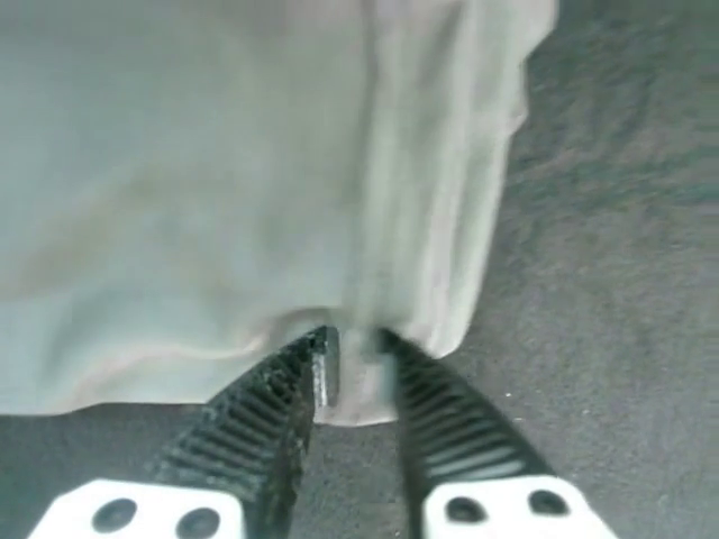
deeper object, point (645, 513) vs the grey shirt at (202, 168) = point (645, 513)
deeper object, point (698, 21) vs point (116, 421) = point (116, 421)
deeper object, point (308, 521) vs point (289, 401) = point (308, 521)
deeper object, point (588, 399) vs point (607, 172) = point (588, 399)
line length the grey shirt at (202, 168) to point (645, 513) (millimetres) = 188
